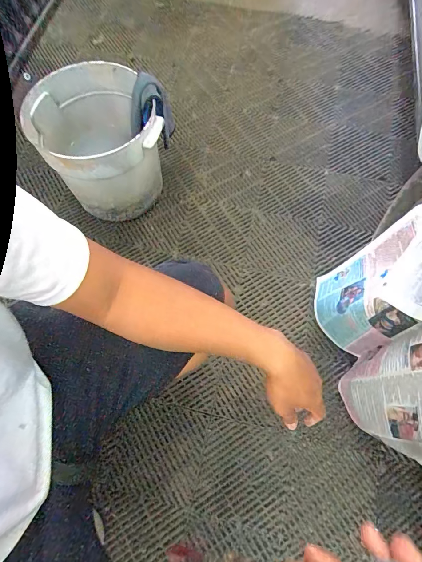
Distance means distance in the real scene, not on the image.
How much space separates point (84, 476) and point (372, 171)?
1161mm

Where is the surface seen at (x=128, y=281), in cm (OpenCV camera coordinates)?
(-9.8, 0.0, 38.5)

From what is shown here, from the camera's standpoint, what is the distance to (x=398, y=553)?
220mm

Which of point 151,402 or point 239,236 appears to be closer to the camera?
point 151,402

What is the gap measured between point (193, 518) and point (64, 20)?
1.735 m

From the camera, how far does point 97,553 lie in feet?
2.202

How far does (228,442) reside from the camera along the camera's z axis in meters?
0.770

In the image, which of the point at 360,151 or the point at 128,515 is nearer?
the point at 128,515

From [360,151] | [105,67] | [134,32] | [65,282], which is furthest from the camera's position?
[134,32]

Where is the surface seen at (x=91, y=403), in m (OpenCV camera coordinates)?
(-0.285, 0.294, 0.775)

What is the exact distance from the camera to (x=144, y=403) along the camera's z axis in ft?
2.604

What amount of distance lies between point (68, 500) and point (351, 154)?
48.84 inches

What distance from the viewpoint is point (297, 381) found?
427 mm

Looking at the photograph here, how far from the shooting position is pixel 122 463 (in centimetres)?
74.9

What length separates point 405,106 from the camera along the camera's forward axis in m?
0.971

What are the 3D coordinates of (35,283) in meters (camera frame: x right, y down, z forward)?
(-0.170, 0.002, 0.313)

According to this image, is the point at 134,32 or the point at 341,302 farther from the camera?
the point at 134,32

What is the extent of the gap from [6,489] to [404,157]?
3.957 ft

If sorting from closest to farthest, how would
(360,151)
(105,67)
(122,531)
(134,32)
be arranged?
(122,531), (105,67), (360,151), (134,32)

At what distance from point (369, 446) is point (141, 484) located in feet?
1.771

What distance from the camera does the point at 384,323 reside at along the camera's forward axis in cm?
61.7

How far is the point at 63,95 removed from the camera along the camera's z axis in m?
0.889

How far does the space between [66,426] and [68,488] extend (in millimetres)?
128
